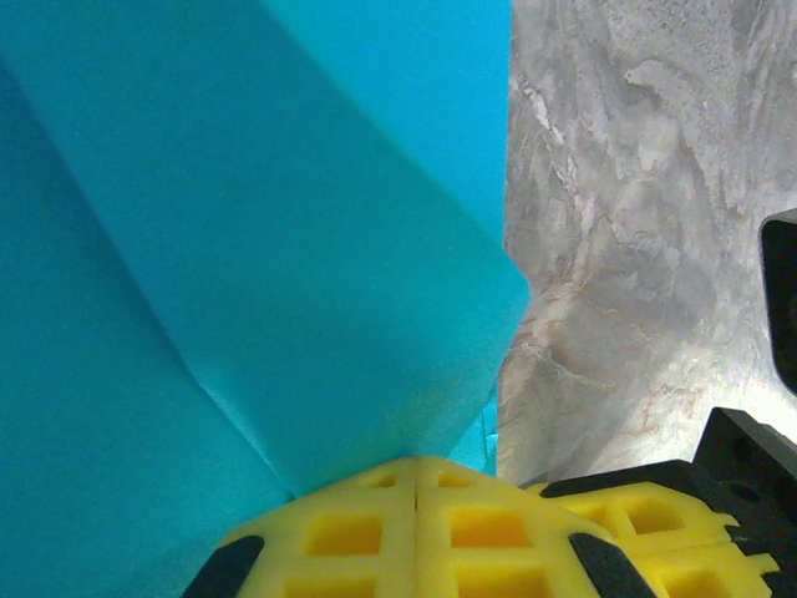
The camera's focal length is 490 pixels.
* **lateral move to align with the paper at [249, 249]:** Left 20 millimetres.
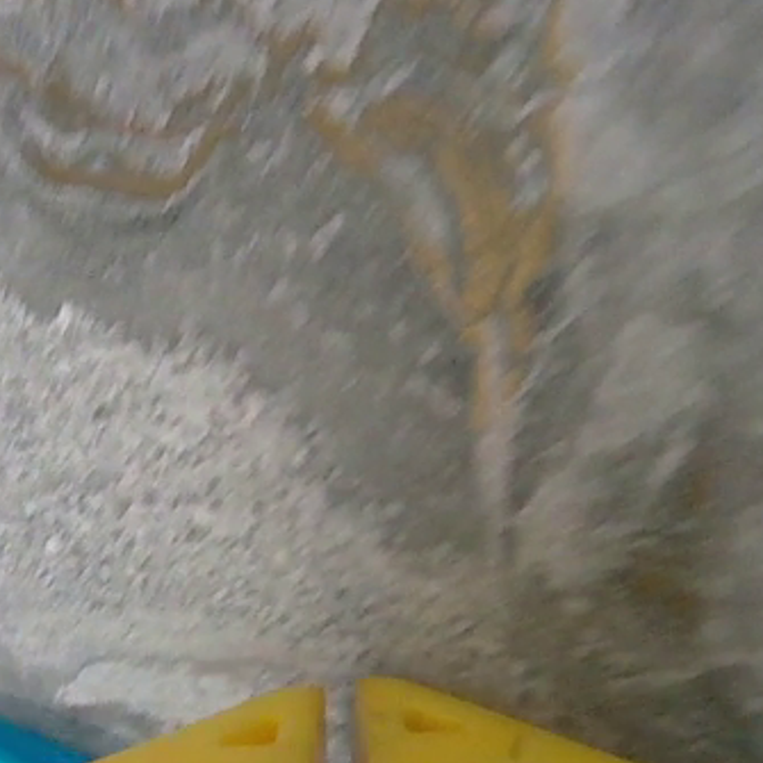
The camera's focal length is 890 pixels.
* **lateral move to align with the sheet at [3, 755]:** Left 50 millimetres.
